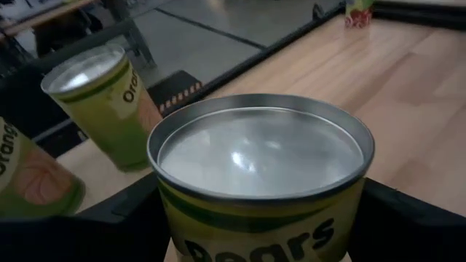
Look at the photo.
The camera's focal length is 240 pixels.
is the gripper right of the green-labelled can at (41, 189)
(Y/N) Y
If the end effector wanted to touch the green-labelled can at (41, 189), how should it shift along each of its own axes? left by 16.2 centimeters, down by 4.9 centimeters, forward by 6.0 centimeters
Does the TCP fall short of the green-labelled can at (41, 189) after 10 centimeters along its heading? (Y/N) N
